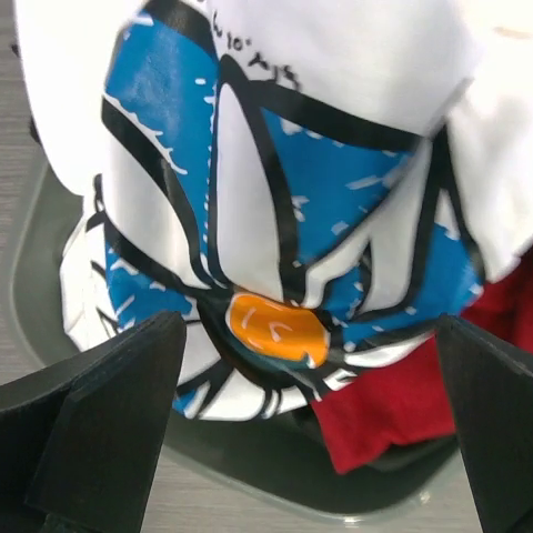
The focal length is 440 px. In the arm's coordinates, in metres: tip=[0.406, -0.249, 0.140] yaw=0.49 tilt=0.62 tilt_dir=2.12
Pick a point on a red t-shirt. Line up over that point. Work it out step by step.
Red t-shirt: at (385, 410)
Going straight down, the gripper lands at: (312, 303)
Error right in the picture ≈ 0.035 m
Error up in the picture ≈ -0.071 m
Picture right, in the arm's axes = (cos(yaw), sin(yaw)) = (cos(0.49), sin(0.49)) = (0.882, 0.471)
Picture up, in the arm's axes = (-sin(yaw), cos(yaw)) = (-0.471, 0.882)
Move = error right · picture right + error up · picture up = 0.035 · (0.882, 0.471) + (-0.071) · (-0.471, 0.882) = (0.064, -0.046) m
Target = tip + move = (0.406, -0.249) + (0.064, -0.046) = (0.470, -0.295) m
Distance to move = √(0.064² + (-0.046)²) = 0.079 m
Already lined up (within 0.02 m)? 0.079 ≥ 0.02, so no
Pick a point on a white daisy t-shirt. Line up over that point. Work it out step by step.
White daisy t-shirt: at (297, 168)
Going straight down, the gripper lands at: (312, 303)
Error right in the picture ≈ -0.004 m
Error up in the picture ≈ 0.051 m
Picture right, in the arm's axes = (cos(yaw), sin(yaw)) = (cos(0.49), sin(0.49)) = (0.882, 0.471)
Picture up, in the arm's axes = (-sin(yaw), cos(yaw)) = (-0.471, 0.882)
Move = error right · picture right + error up · picture up = -0.004 · (0.882, 0.471) + 0.051 · (-0.471, 0.882) = (-0.028, 0.043) m
Target = tip + move = (0.406, -0.249) + (-0.028, 0.043) = (0.378, -0.206) m
Distance to move = √((-0.028)² + 0.043²) = 0.051 m
Already lined up (within 0.02 m)? 0.051 ≥ 0.02, so no
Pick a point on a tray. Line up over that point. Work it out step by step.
Tray: at (30, 277)
Going straight down, the gripper lands at: (312, 303)
Error right in the picture ≈ -0.155 m
Error up in the picture ≈ -0.009 m (measured in the arm's xy plane; from this camera angle, the point appears above the landing spot)
Picture right, in the arm's axes = (cos(yaw), sin(yaw)) = (cos(0.49), sin(0.49)) = (0.882, 0.471)
Picture up, in the arm's axes = (-sin(yaw), cos(yaw)) = (-0.471, 0.882)
Move = error right · picture right + error up · picture up = -0.155 · (0.882, 0.471) + (-0.009) · (-0.471, 0.882) = (-0.132, -0.081) m
Target = tip + move = (0.406, -0.249) + (-0.132, -0.081) = (0.274, -0.330) m
Distance to move = √((-0.132)² + (-0.081)²) = 0.155 m
Already lined up (within 0.02 m)? 0.155 ≥ 0.02, so no
